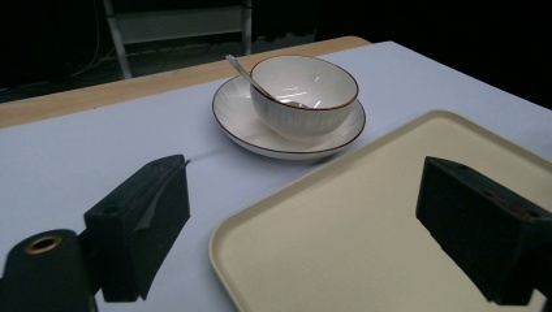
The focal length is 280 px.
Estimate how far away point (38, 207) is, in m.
0.241
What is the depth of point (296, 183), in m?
0.269
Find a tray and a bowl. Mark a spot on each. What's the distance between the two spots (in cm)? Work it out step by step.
Tray: pixel (328, 248), depth ≈ 23.5 cm
Bowl: pixel (301, 79), depth ≈ 34.3 cm
Offset across the image ≈ 17.1 cm
Depth offset = 34.3 - 23.5 = 10.8 cm
Total distance = √(offset across the image² + depth offset²) = √(17.1² + 10.8²) = 20.2 cm
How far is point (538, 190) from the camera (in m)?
0.311
